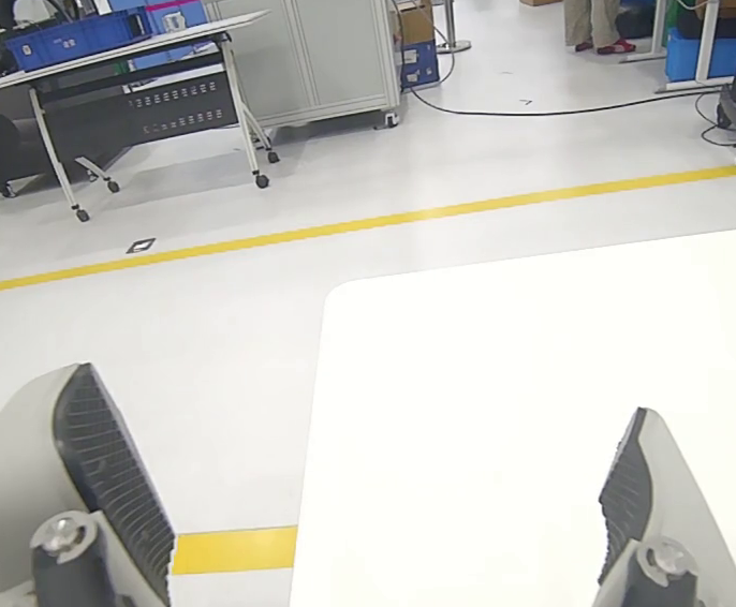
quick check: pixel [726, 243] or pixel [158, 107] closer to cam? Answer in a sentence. It's pixel [726, 243].
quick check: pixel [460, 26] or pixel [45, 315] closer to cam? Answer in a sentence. It's pixel [45, 315].
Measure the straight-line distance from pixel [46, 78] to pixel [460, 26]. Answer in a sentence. The distance is about 338cm.
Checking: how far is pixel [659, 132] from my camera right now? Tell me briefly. 237cm from the camera.
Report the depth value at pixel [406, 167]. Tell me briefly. Looks like 255cm.
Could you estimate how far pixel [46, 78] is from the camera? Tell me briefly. Close to 255cm.
